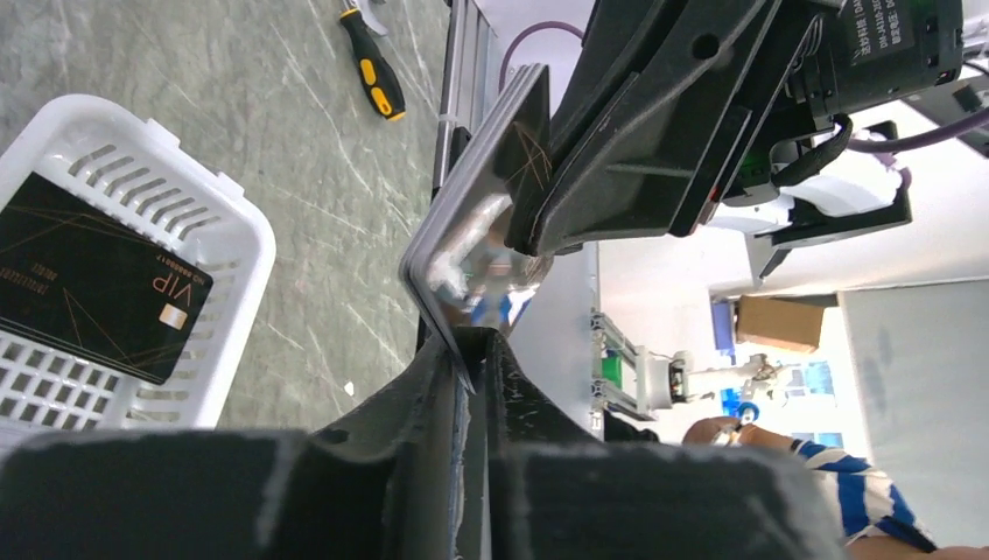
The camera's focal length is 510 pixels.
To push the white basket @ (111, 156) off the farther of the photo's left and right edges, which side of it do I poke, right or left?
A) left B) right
A) left
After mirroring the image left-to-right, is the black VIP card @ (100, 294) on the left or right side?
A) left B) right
B) right
